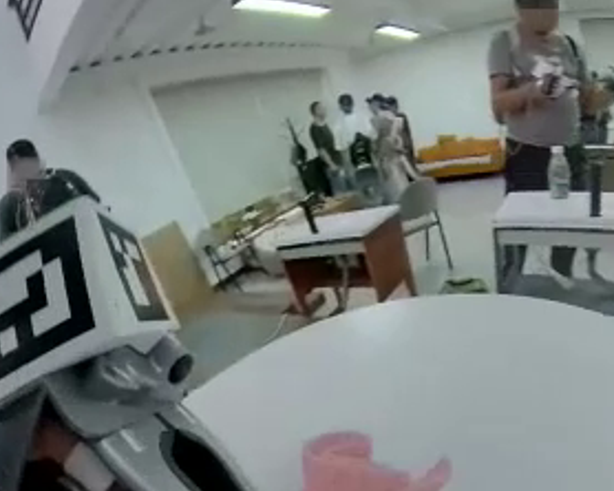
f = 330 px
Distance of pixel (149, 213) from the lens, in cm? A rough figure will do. 369 cm
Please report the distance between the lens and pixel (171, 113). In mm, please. 4065 mm
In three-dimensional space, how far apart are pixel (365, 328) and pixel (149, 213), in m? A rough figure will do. 3.81 m
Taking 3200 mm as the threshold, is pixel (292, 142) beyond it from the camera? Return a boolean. true
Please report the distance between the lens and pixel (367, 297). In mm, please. 2405 mm
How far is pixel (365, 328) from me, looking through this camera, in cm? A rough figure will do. 34 cm
